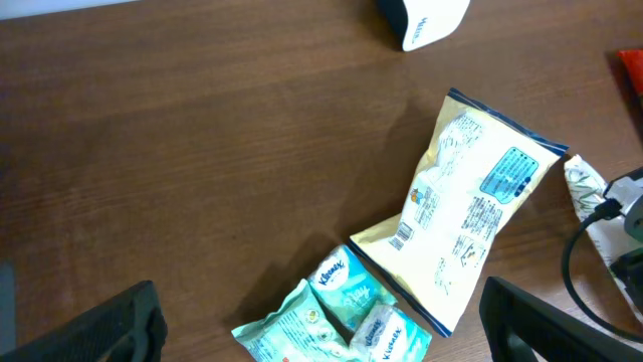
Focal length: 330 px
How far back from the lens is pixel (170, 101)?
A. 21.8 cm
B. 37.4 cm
B. 37.4 cm

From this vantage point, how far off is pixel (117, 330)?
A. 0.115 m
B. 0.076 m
B. 0.076 m

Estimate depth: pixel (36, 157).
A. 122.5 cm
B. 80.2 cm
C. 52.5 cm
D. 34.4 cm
D. 34.4 cm

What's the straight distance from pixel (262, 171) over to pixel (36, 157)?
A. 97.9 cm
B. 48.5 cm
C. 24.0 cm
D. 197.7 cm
C. 24.0 cm

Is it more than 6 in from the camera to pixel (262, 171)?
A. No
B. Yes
B. Yes

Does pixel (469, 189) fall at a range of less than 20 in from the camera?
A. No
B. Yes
B. Yes

